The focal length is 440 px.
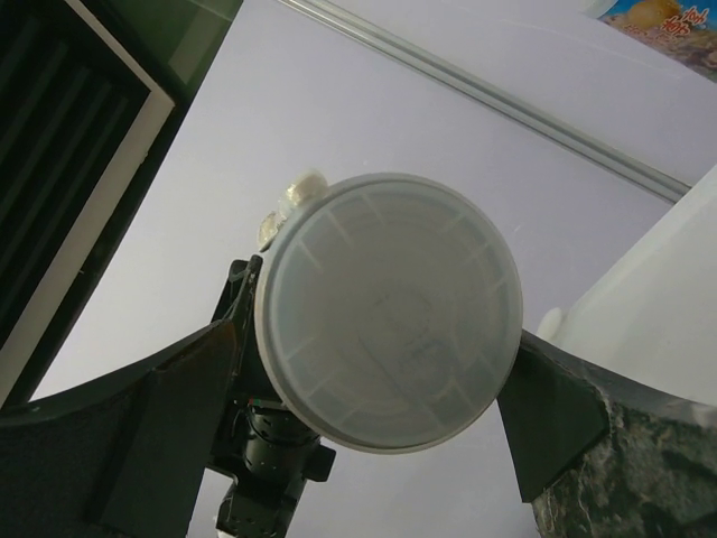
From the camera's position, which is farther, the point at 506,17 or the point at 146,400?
the point at 506,17

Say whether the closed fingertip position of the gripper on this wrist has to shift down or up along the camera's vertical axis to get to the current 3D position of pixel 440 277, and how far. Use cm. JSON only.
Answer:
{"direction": "up", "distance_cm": 1.8}

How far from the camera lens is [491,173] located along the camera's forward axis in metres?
0.809

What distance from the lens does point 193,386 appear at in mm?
115

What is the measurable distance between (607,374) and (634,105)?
721 millimetres

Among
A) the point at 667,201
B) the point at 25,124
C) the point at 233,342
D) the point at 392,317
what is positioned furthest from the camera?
the point at 25,124

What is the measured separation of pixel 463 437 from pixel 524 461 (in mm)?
728

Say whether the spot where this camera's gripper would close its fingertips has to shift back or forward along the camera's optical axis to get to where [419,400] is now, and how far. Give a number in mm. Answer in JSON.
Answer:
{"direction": "back", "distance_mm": 47}

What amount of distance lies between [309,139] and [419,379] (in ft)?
2.525

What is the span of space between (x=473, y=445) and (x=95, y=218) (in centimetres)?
202.0

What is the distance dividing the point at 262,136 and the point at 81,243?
66.40 inches

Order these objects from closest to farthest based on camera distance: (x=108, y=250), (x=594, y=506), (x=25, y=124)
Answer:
(x=594, y=506)
(x=25, y=124)
(x=108, y=250)

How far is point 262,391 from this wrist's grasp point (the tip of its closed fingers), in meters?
0.110

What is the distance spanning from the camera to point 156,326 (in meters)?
0.796

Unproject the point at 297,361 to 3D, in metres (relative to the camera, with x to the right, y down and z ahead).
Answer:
(-0.014, 0.019, 0.097)

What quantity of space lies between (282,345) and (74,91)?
217.7 cm

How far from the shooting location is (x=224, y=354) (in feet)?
0.457

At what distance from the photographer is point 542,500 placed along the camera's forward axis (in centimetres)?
10.2

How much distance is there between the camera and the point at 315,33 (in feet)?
2.699

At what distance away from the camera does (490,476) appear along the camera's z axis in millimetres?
781

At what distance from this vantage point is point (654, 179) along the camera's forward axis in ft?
2.592

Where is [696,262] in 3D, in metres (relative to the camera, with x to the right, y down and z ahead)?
(0.192, -0.006, 0.249)

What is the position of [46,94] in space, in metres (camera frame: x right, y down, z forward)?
(-1.254, -0.712, 1.719)

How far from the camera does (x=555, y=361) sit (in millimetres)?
101

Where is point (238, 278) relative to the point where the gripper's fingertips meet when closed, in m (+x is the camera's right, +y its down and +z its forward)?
(-0.074, -0.016, 0.114)

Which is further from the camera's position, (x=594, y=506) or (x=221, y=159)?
(x=221, y=159)

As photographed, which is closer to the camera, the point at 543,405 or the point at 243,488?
the point at 543,405
